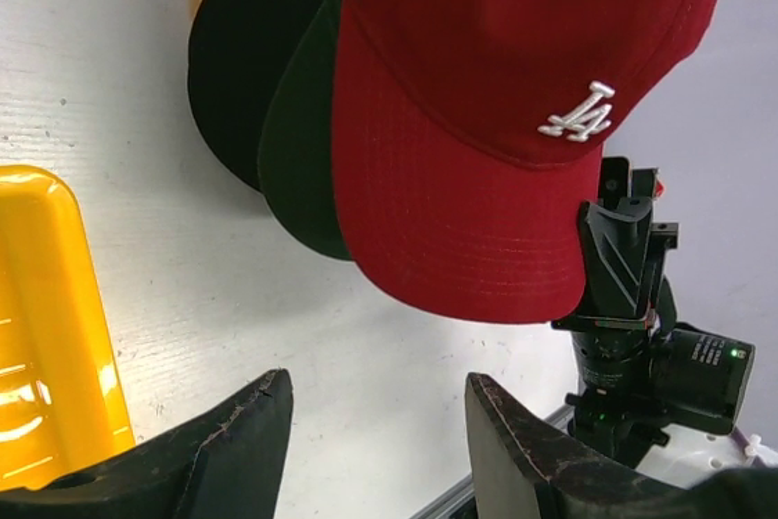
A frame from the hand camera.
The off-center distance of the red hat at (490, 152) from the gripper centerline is 4.6 centimetres right.
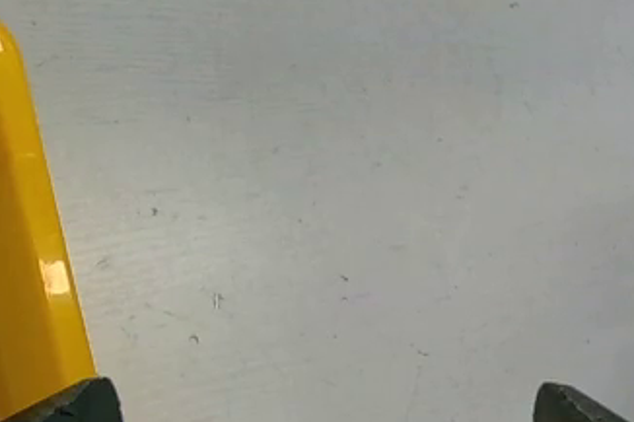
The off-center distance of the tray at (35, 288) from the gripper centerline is 9.5 centimetres left.
